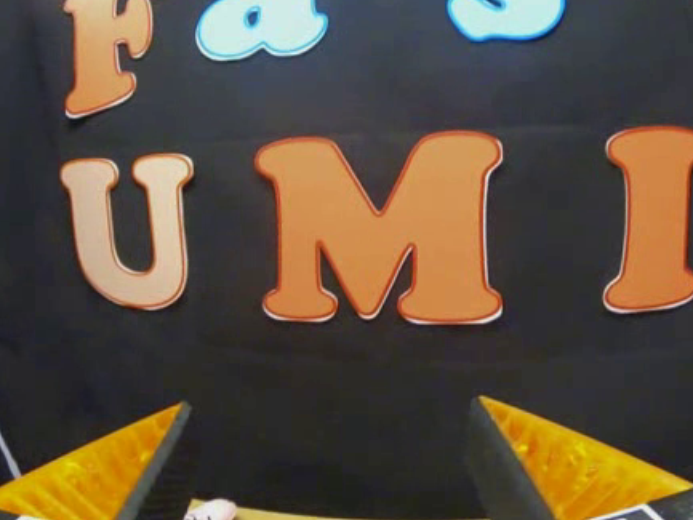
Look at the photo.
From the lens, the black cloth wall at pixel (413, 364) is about 845 mm away.
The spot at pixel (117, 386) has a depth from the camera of 1031 mm.
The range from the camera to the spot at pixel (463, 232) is 789 mm.
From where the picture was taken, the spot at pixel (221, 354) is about 940 mm away.
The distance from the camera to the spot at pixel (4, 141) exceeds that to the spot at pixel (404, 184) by 240 mm.
